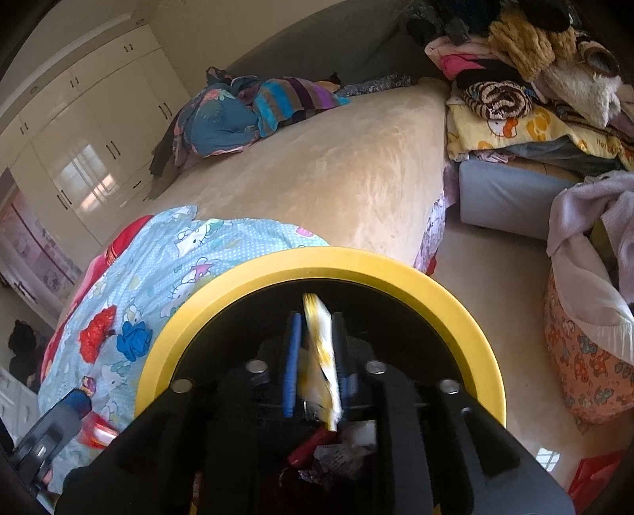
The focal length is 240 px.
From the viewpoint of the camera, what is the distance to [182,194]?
3.014 ft

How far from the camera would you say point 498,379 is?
0.102 m

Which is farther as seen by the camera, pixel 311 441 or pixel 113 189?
pixel 113 189

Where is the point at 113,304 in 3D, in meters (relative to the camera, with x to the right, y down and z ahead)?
(-0.454, 0.100, 0.399)

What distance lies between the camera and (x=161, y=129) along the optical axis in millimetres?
2185

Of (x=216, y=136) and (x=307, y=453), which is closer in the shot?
(x=307, y=453)

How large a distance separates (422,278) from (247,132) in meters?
1.054

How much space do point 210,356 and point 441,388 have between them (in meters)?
0.200

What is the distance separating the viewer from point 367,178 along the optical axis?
0.410 m

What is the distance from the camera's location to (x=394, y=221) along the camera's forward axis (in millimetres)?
444

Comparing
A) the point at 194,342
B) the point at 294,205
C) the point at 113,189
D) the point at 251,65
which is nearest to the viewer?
the point at 194,342

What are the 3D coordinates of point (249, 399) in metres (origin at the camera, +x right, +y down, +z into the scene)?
(-0.020, 0.041, 0.062)

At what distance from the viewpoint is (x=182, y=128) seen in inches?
44.10

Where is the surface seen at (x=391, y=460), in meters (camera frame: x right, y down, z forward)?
(0.017, 0.046, 0.040)

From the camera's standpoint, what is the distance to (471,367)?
4.59 inches

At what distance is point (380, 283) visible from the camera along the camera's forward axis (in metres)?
0.179

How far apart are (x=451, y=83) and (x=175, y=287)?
4.363 feet

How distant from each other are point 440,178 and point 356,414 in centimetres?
71.1

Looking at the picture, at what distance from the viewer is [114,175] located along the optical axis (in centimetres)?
191.6

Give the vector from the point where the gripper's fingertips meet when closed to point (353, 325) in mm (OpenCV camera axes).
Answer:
(32, 20, 75)

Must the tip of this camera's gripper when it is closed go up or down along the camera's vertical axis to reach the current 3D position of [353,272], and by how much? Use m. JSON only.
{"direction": "up", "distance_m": 0.026}

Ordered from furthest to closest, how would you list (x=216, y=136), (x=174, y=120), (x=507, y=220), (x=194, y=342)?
(x=174, y=120)
(x=216, y=136)
(x=507, y=220)
(x=194, y=342)

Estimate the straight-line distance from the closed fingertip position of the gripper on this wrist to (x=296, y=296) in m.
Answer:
0.085

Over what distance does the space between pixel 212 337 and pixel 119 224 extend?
292.0 cm

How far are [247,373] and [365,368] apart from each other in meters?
0.040

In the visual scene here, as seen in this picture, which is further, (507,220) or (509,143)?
(507,220)

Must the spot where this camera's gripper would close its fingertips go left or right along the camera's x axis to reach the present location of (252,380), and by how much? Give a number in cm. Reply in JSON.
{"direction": "left", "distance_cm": 2.2}
